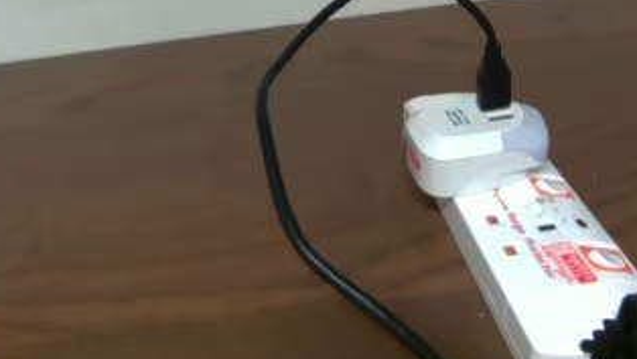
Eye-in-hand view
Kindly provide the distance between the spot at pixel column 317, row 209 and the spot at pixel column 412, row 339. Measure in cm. Roughly 10.7 centimetres.
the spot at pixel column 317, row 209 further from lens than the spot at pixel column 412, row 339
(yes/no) Yes.
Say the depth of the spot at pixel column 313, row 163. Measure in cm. Roughly 42.8 centimetres.
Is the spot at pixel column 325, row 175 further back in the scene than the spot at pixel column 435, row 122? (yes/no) Yes.
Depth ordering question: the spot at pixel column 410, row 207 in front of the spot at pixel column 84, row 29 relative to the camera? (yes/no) Yes.
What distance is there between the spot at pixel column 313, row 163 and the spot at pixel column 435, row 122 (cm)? Roughly 10.4 centimetres.
